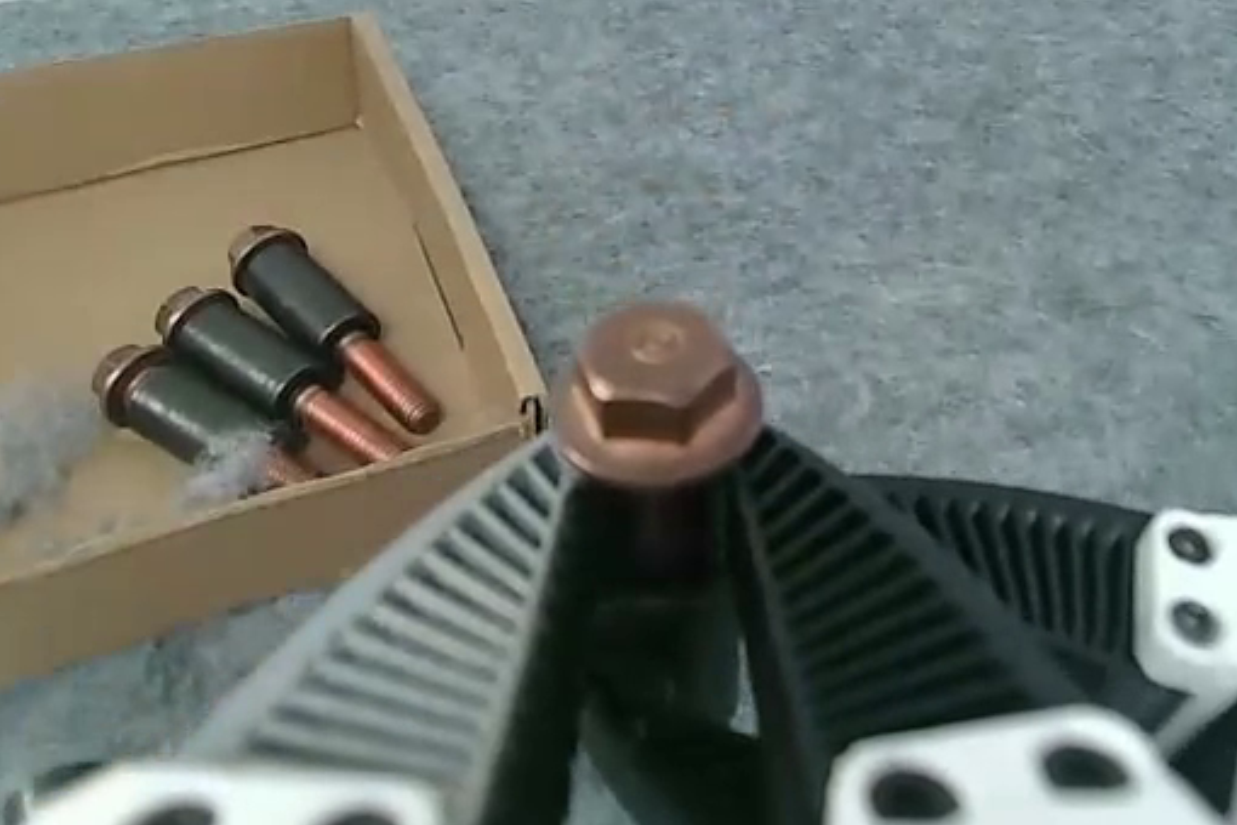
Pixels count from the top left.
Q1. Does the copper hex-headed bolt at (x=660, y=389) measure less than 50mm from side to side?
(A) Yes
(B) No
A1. (A) Yes

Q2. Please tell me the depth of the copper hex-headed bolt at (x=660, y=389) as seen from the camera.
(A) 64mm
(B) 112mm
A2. (B) 112mm

